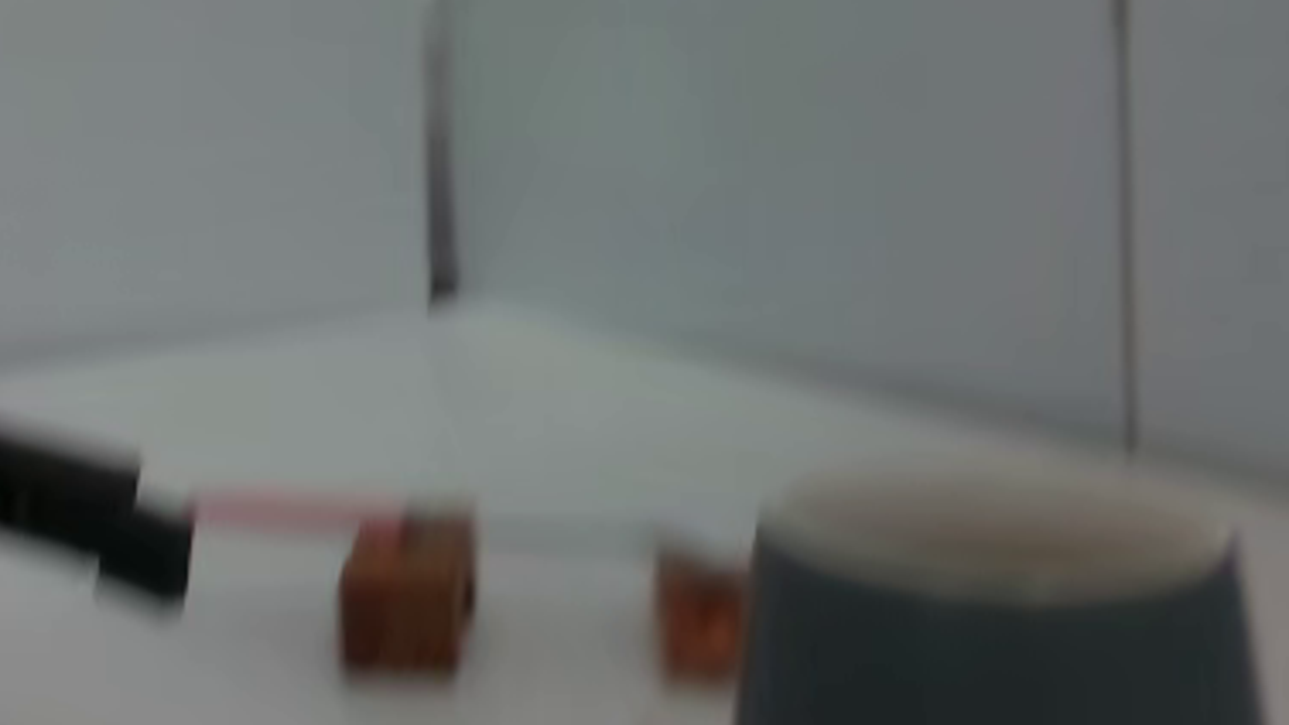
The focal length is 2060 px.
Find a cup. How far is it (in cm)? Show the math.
Position in the image: (1000, 706)
Edge pixels: (743, 687), (1256, 687)
Span in pixels = 1256 - 743 = 513 px
Real span: about 8.3 cm
Depth = focal length * real span / span in pixels = 2060 * 8.3 / 513 = 33.3 cm
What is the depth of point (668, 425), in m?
0.783
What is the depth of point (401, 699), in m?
0.518
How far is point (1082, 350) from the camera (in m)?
0.738
